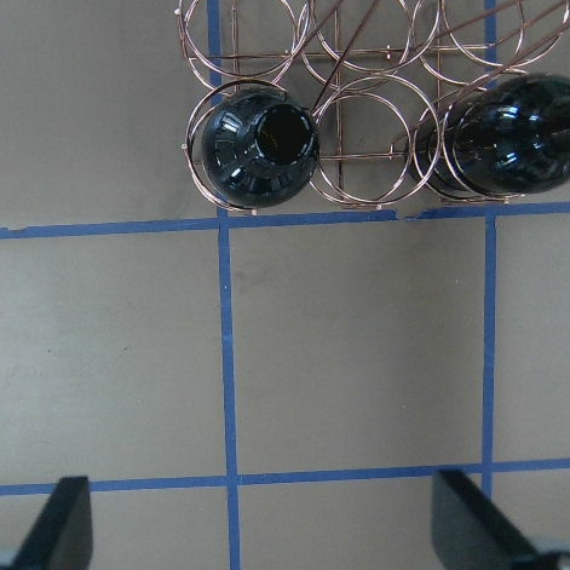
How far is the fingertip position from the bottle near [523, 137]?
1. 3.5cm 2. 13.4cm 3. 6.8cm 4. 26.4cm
4
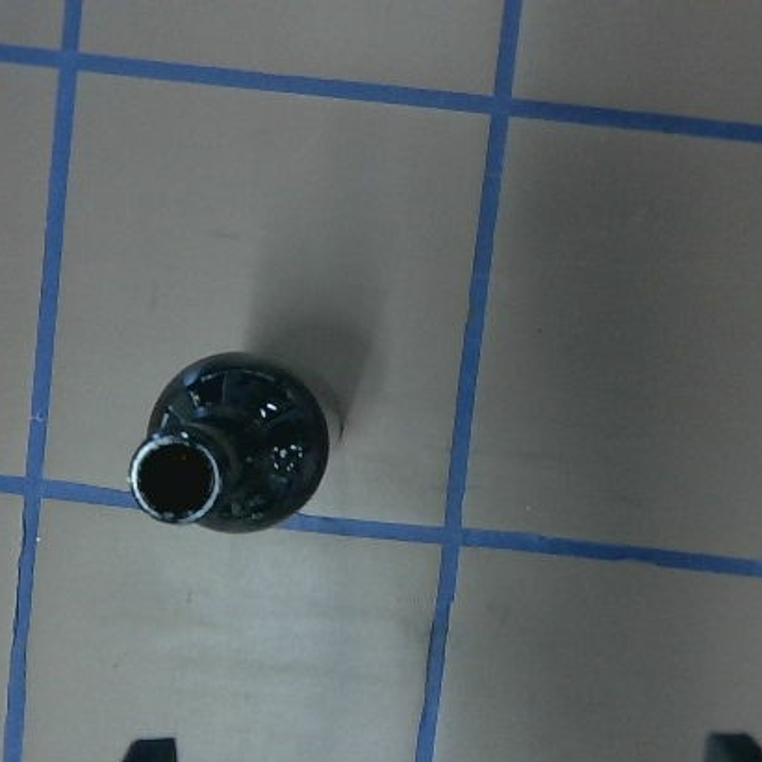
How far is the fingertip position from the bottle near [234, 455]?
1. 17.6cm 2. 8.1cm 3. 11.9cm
3
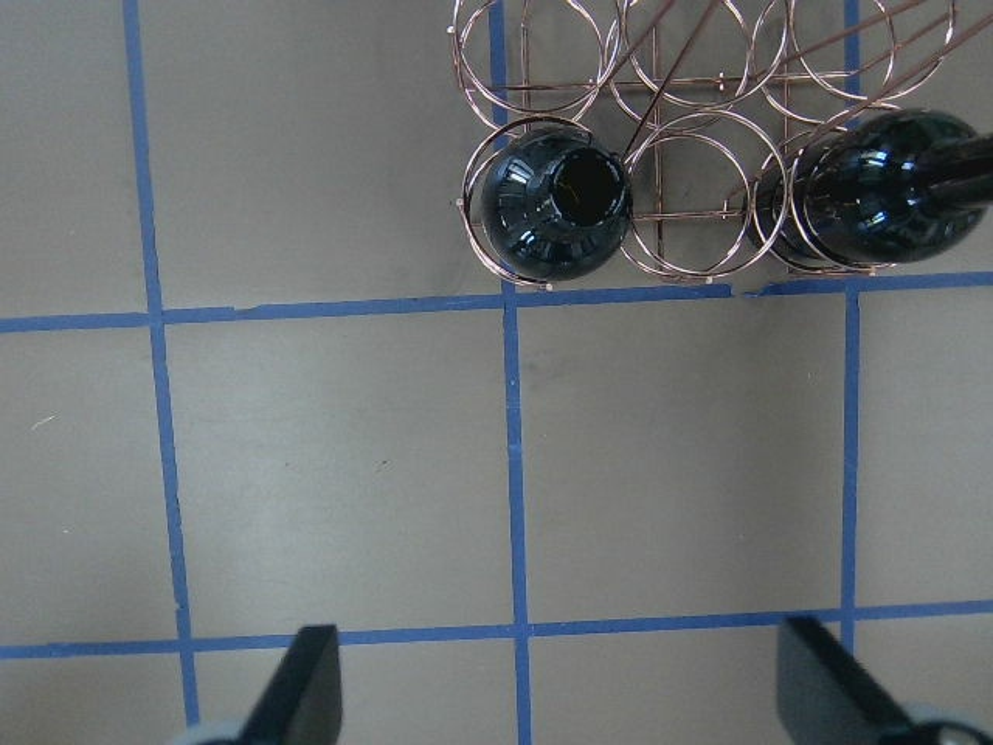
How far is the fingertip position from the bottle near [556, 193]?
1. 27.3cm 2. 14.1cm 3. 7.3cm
2
